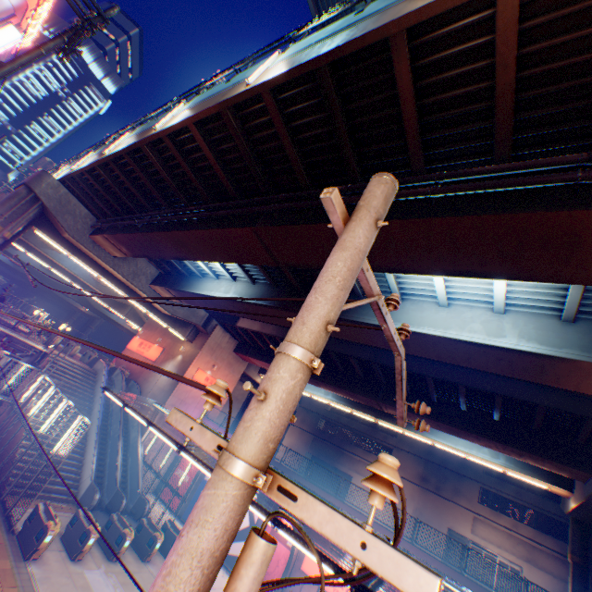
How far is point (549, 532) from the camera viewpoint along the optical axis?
28.6 meters

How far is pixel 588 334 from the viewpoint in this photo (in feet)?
28.5

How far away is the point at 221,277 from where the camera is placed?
19828 millimetres

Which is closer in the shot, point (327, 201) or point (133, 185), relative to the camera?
point (327, 201)

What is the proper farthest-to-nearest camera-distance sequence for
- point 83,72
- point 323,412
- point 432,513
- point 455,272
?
point 83,72, point 323,412, point 432,513, point 455,272

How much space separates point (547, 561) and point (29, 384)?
46142mm

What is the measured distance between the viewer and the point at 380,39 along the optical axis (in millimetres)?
5812

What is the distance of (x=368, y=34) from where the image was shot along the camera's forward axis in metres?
5.84

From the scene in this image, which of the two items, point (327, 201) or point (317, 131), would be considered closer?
point (327, 201)

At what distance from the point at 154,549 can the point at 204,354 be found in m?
15.0

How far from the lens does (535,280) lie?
22.7ft

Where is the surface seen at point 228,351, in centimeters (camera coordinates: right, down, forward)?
(-701, 585, 3095)

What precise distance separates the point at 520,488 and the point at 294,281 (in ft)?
115

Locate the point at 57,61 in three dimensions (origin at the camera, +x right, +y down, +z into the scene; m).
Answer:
(-60.80, -59.86, 75.56)

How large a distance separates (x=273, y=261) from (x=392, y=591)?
18.4 m

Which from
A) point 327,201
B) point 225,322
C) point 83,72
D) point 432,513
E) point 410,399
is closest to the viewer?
point 327,201

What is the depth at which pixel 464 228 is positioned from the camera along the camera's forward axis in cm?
664

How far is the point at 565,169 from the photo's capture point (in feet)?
19.5

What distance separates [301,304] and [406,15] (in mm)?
11112

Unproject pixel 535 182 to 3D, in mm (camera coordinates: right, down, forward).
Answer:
(4601, -2180, 5695)

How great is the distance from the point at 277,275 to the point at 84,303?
51992 mm

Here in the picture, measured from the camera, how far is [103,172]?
1552 cm

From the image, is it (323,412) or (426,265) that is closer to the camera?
(426,265)
